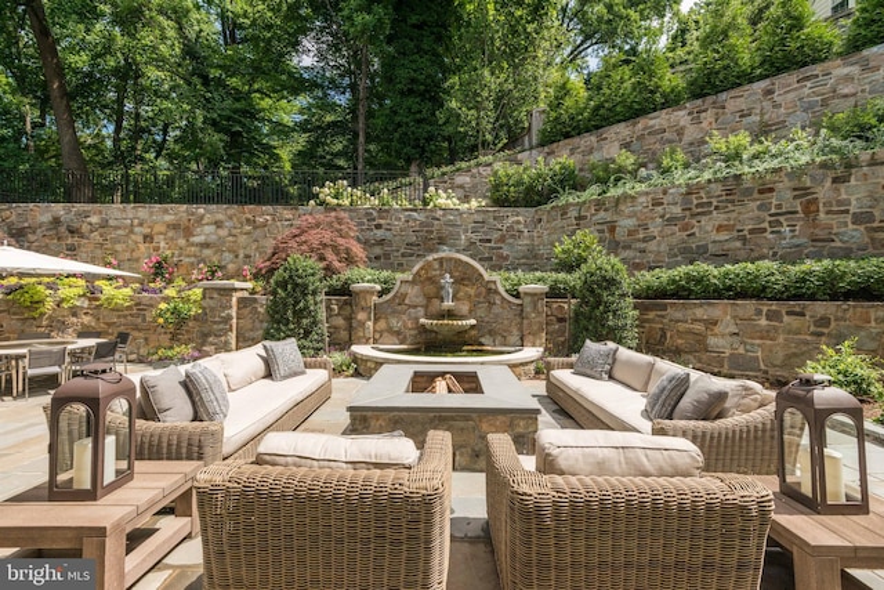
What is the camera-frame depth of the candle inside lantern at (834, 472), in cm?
217.2
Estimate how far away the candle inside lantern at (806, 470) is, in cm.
224.2
